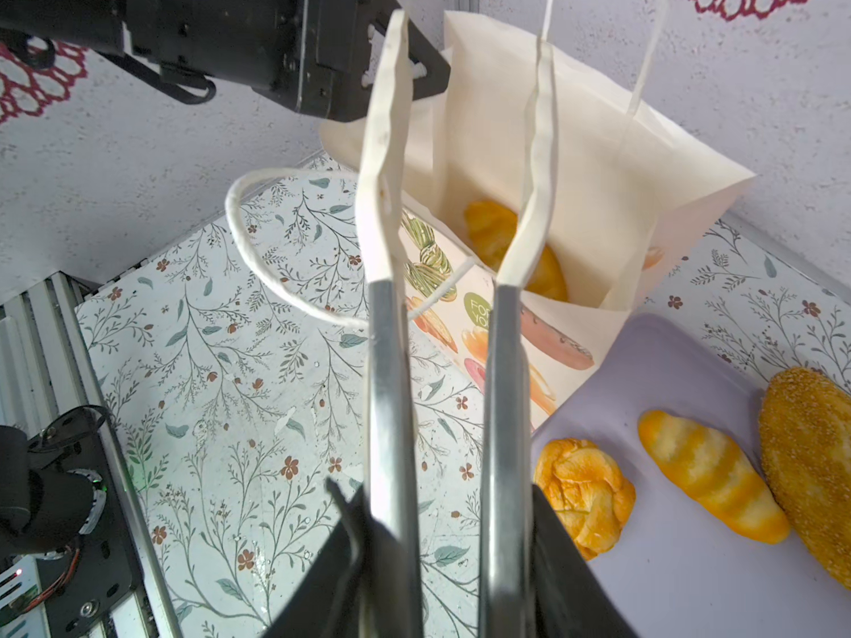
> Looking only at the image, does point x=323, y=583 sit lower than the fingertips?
Yes
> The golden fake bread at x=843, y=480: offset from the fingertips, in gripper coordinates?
Right 30.6 centimeters, down 16.9 centimeters and forward 13.6 centimeters
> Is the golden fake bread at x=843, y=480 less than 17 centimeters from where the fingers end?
No
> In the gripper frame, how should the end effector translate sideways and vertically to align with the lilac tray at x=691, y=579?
Right 20.6 centimeters and down 26.3 centimeters
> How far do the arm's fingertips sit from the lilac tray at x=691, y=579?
About 35.5 centimeters
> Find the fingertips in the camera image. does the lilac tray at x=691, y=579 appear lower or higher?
Lower
